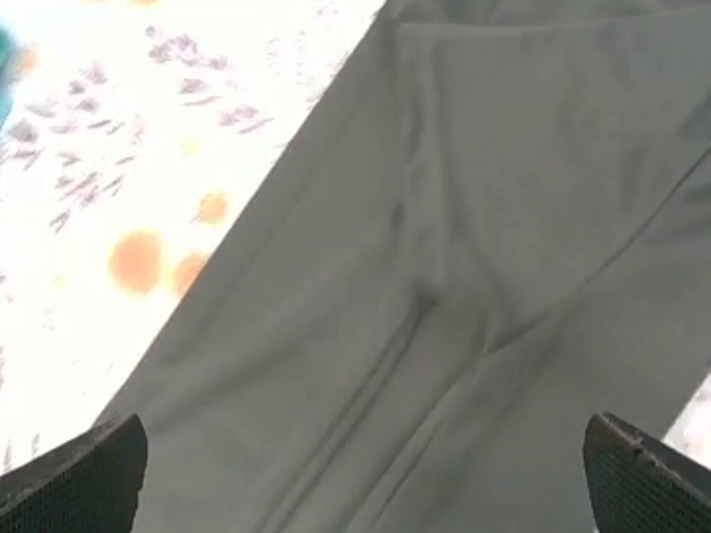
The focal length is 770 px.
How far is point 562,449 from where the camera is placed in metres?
0.319

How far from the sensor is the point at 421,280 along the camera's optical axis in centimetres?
35.7

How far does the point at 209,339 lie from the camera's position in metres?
0.393

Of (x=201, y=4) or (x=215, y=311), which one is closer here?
(x=215, y=311)

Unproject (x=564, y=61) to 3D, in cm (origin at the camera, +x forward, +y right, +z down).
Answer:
(35.3, 9.4, -9.1)

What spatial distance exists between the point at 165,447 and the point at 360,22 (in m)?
0.236

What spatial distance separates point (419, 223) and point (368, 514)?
136 millimetres

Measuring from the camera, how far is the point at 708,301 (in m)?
0.310

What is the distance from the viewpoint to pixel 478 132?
36.2cm

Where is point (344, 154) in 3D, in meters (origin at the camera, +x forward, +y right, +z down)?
(0.385, -0.005, -0.054)

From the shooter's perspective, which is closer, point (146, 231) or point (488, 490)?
point (488, 490)

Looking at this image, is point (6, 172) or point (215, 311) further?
point (6, 172)

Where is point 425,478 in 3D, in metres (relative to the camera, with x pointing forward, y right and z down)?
(0.338, 0.031, 0.095)

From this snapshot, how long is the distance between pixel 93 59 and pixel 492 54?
0.235 m

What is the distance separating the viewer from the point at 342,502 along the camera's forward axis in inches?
13.78

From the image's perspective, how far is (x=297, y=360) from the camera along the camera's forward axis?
0.373 meters

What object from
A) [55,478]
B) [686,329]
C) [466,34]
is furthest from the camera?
[466,34]

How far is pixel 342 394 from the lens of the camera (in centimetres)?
36.0

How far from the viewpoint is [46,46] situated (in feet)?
1.558

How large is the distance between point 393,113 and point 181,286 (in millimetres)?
140

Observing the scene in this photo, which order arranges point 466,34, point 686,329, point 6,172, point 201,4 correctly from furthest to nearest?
1. point 6,172
2. point 201,4
3. point 466,34
4. point 686,329

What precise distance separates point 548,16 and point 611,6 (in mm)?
28

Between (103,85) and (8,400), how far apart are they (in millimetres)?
187
